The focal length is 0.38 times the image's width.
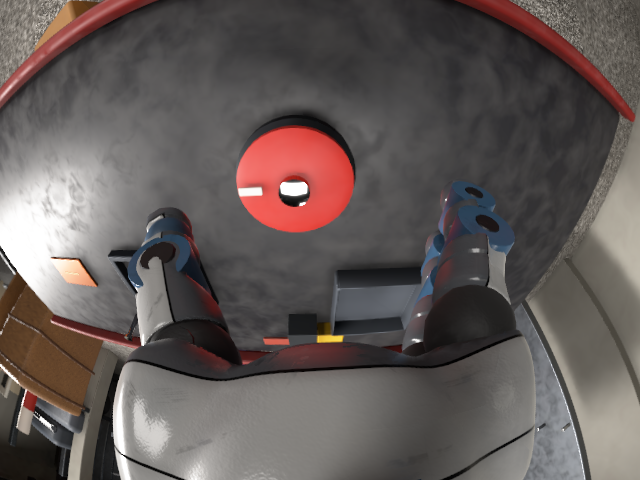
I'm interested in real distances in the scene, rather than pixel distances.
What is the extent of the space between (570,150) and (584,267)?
2912mm

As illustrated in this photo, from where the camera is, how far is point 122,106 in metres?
0.174

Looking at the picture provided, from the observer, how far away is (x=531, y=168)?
24.2cm

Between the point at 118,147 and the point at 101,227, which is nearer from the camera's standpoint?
the point at 118,147

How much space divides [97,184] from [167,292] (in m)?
0.317

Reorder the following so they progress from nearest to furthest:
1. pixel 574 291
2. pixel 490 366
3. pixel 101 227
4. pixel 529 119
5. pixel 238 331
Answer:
pixel 490 366 → pixel 529 119 → pixel 101 227 → pixel 238 331 → pixel 574 291

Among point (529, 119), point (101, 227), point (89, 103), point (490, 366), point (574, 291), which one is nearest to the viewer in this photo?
point (490, 366)

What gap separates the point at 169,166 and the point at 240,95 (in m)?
0.114

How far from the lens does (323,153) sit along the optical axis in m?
0.198

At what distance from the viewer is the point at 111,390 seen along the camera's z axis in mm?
3546

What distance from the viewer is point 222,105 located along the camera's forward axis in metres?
0.195

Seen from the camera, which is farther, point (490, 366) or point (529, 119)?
point (529, 119)

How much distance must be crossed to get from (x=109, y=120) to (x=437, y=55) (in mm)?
351

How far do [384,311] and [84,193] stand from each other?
1.747ft

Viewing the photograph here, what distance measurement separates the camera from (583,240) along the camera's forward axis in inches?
62.09

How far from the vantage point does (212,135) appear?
0.213 m

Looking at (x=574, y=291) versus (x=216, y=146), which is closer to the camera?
(x=216, y=146)

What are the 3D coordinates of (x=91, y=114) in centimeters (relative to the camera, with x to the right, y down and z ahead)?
(-26.6, -14.6, 16.8)

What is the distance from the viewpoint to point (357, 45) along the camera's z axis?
16.6 centimetres

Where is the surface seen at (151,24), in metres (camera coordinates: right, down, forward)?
(-0.159, -0.203, 0.126)

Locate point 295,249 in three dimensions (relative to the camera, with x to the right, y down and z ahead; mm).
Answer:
(-32, 12, 318)

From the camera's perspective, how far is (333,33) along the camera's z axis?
15.8cm

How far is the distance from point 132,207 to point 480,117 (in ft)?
1.439
